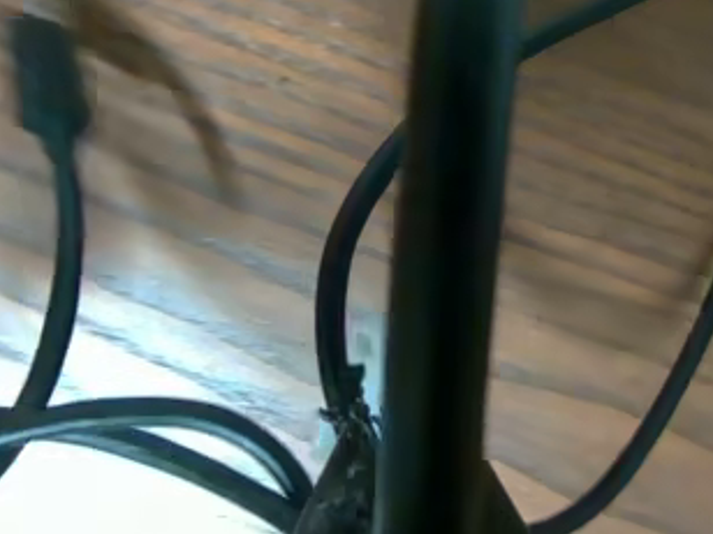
Give me the depth of pixel (397,167). I need it in mm.
roughly 173 millimeters
Measure how far pixel (72,431) and pixel (96,128) are from each other. I need it in mm.
roughly 70 millimeters
What depth does the camera see pixel (72,431) at, in mm?
roughly 179 millimeters
In this picture, how far from the camera is pixel (394,42), in mm?
roughly 169 millimeters
How far does pixel (371,165) lie from the point of view of this shot, in mm?
roughly 173 millimeters
What's the distance to pixel (353,137) from the camera position, in mm?
roughly 173 millimeters
How far apart, point to point, are pixel (394,42) and pixel (119,273), in mm?
roughly 83 millimeters
